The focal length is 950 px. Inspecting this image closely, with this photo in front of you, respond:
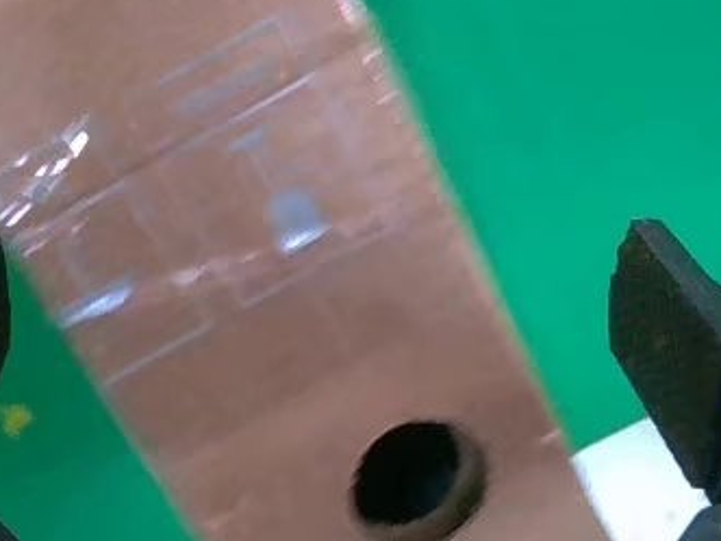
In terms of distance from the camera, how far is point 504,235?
0.414 meters

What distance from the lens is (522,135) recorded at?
0.399m

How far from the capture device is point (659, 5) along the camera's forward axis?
0.395 metres

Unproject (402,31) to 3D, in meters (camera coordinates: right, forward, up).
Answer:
(0.016, 0.368, 0.094)

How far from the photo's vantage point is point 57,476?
0.397 m

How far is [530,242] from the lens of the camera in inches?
16.47

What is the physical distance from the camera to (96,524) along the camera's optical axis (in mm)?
410

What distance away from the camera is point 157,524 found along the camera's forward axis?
41.8cm

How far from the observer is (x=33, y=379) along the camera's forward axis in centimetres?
37.8

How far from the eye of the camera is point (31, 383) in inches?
14.88
